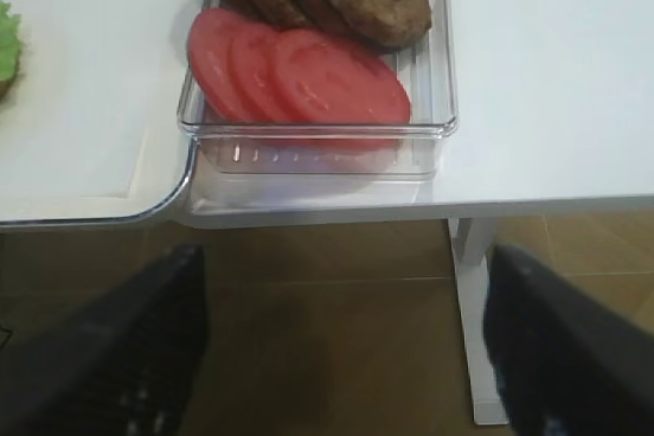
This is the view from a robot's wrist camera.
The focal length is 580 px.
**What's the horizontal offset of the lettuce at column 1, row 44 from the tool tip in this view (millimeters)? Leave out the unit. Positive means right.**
-202

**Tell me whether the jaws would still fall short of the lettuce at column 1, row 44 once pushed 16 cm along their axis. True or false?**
true

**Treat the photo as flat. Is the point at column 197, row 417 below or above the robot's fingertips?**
below

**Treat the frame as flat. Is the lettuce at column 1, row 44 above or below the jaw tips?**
above

